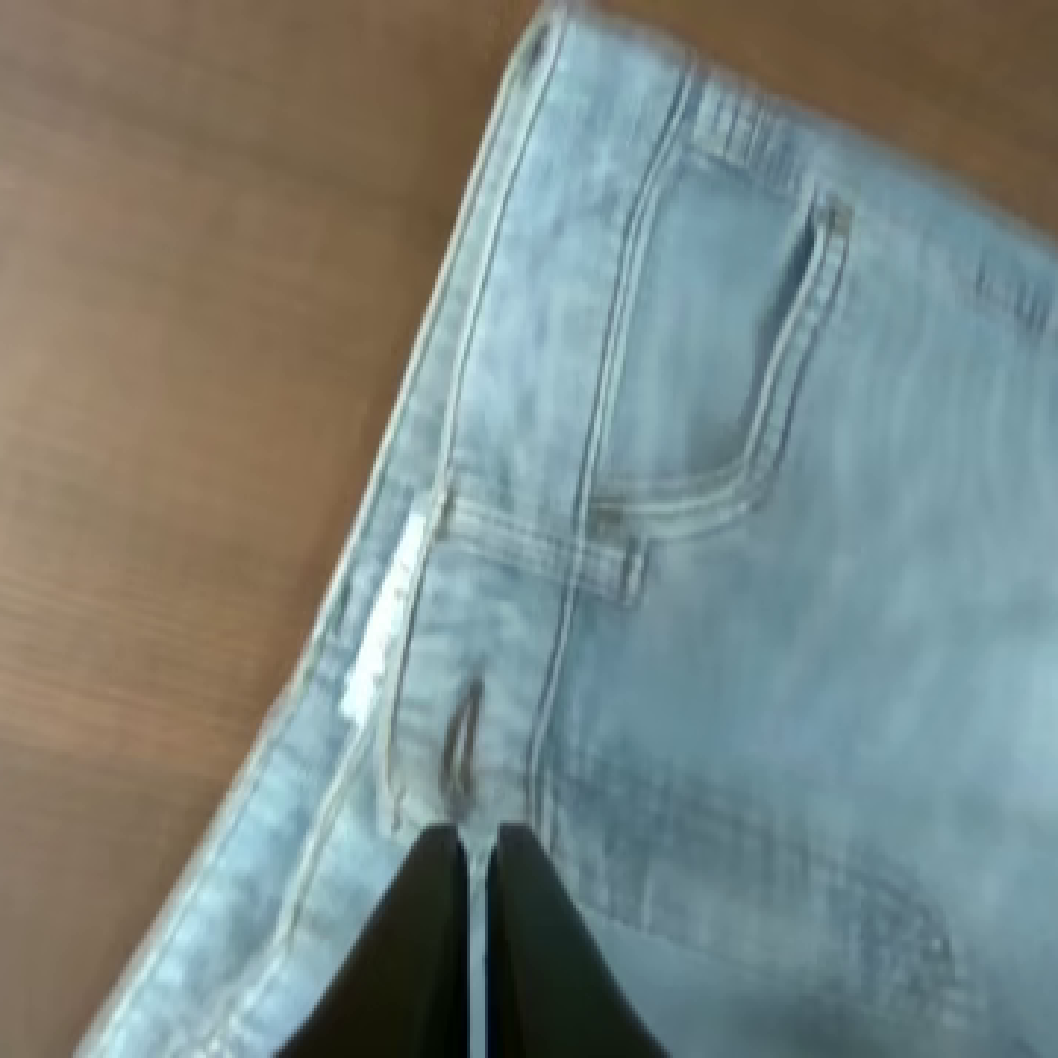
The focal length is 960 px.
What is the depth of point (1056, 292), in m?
0.296
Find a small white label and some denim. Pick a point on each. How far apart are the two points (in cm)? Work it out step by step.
Small white label: pixel (362, 680), depth ≈ 22.4 cm
Denim: pixel (874, 601), depth ≈ 26.2 cm
Gap across the image ≈ 13.7 cm
Depth gap = 26.2 − 22.4 = 3.8 cm
Total distance = √(gap across the image² + depth gap²) = √(13.7² + 3.8²) = 14.2 cm
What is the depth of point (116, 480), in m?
0.213
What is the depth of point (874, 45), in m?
0.283
